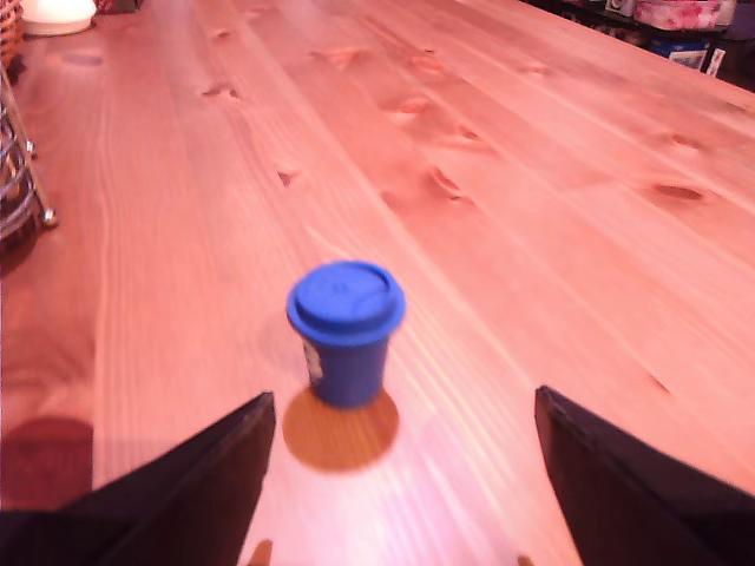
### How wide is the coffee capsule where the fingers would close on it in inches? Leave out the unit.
1.3

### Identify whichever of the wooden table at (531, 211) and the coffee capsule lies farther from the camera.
wooden table

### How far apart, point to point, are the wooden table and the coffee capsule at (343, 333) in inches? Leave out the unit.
6.7

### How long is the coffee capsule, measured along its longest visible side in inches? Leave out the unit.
1.9

